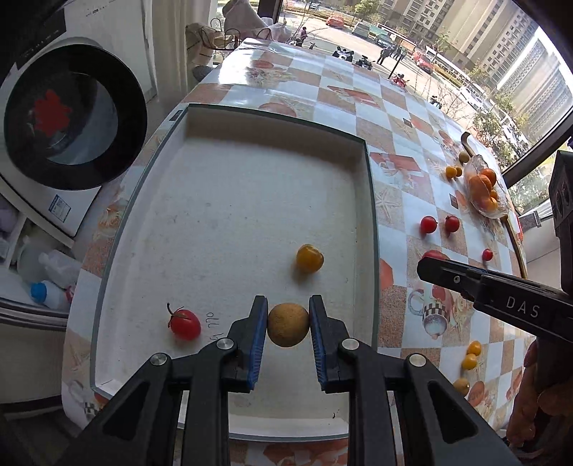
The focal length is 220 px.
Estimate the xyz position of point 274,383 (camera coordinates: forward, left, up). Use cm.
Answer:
(14.9, 1.1, -10.8)

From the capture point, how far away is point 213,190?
0.197 metres

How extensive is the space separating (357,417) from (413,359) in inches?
1.24

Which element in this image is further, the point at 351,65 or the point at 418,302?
the point at 351,65

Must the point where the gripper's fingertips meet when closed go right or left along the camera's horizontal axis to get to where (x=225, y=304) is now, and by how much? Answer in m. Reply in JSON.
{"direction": "left", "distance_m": 0.049}

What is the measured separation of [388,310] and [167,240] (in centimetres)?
21.5

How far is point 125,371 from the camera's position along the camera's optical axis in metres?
0.124

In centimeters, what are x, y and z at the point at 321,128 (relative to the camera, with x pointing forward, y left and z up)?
(22.0, -3.6, 12.9)

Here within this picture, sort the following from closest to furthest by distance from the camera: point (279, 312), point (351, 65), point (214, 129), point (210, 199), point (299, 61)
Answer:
1. point (279, 312)
2. point (210, 199)
3. point (214, 129)
4. point (299, 61)
5. point (351, 65)

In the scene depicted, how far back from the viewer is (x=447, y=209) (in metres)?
0.268

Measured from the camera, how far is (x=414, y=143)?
1.015ft

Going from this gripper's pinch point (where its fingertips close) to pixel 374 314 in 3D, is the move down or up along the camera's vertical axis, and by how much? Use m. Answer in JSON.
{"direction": "down", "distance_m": 0.019}

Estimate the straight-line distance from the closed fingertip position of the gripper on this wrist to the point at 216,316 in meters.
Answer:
0.066

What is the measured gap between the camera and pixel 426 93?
2487mm

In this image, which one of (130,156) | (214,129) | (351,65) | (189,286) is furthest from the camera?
(130,156)

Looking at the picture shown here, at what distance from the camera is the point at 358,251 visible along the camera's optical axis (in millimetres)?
204

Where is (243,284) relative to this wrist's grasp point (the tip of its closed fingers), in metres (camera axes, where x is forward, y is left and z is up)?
(0.041, 0.036, 0.003)

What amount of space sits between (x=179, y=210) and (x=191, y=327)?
0.106 meters

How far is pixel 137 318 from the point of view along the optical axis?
0.469 feet

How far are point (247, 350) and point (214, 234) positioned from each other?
12.8 cm

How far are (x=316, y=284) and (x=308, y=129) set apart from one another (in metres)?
0.166

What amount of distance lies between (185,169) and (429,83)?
419.3 cm

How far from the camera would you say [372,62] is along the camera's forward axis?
2.506 metres

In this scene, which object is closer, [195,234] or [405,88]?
[195,234]

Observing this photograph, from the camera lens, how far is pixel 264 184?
210mm

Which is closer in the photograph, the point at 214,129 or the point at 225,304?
the point at 225,304

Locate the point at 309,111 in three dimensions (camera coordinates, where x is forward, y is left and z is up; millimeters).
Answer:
(276, -31, 193)
